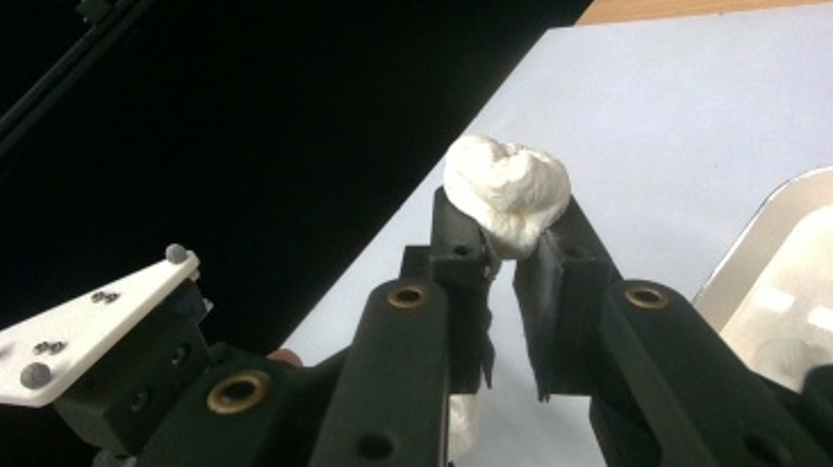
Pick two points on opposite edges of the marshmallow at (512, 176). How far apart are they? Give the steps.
Real size ≈ 1.7 cm
Edges: (473, 217), (537, 152)
Apparent size = √((537 - 473)² + (217 - 152)²) = 91 px
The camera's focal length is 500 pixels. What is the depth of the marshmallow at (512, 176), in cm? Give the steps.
Depth = focal length × real size / apparent size = 500 × 1.7 / 91 = 9.3 cm
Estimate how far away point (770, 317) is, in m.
0.207
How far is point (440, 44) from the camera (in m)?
1.068
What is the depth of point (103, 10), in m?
0.851
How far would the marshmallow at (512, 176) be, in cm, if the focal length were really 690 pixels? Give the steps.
Depth = focal length × real size / apparent size = 690 × 1.7 / 91 = 12.9 cm
